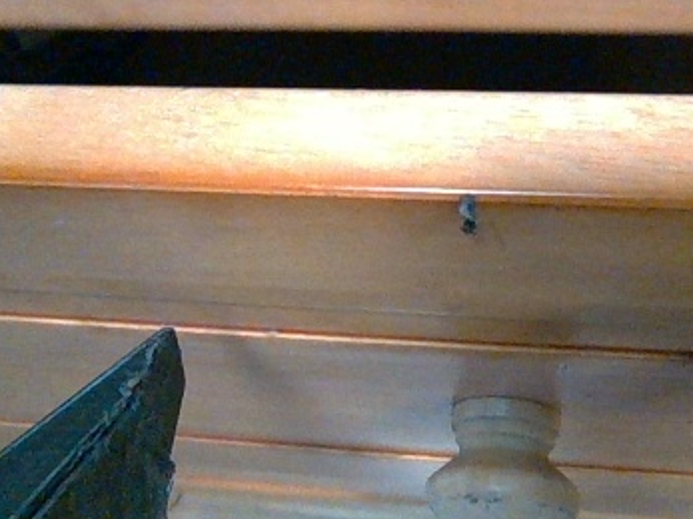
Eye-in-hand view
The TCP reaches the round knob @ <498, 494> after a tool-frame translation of 3 mm to the right, 29 mm down and 1 mm forward.
